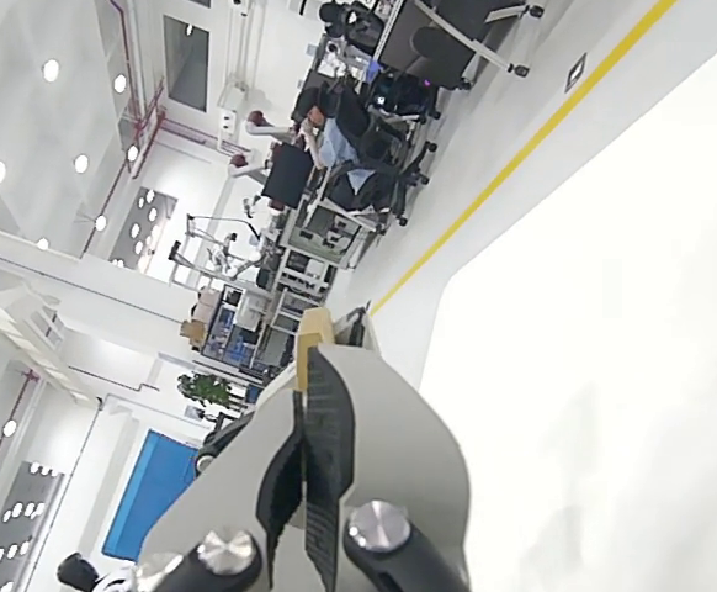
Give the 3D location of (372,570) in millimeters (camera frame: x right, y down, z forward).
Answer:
(3, 43, 89)

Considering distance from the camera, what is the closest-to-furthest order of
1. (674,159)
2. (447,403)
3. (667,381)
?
(667,381)
(674,159)
(447,403)

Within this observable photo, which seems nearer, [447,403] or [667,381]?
[667,381]

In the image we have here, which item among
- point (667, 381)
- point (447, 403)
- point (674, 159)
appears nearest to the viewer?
point (667, 381)

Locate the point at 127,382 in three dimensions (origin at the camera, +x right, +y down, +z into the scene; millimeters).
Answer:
(-2943, 1072, 7280)

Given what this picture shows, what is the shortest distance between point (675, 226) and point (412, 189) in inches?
192.10

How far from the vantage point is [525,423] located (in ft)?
1.601

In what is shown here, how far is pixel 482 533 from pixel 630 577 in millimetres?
172

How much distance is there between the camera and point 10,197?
20.031ft

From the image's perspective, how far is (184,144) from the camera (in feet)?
26.698

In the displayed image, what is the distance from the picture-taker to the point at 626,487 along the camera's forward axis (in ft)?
1.167

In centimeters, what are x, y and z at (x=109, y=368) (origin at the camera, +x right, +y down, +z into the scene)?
(-315.1, 87.0, 719.5)

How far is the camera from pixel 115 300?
19.314ft

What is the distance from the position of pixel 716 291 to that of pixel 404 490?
1.003 feet

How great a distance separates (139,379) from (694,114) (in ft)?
24.731

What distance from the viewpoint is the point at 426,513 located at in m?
0.107

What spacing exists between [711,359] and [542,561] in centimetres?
17.0

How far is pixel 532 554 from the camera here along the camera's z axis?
1.356ft

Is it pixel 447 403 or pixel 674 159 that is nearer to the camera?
pixel 674 159

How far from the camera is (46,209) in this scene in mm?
6644

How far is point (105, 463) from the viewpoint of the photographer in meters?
7.119

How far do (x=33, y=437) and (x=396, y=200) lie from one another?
5.536m
